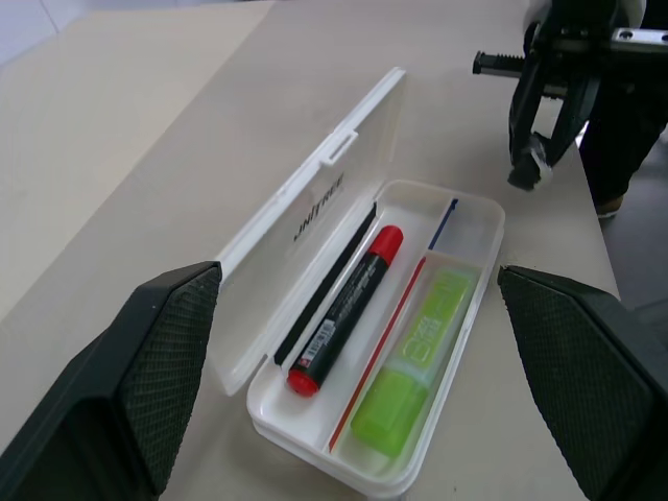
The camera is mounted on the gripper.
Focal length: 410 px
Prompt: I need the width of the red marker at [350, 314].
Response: approx. 1.6 cm

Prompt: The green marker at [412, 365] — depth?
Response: approx. 20.8 cm

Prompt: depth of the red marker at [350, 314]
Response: approx. 22.9 cm

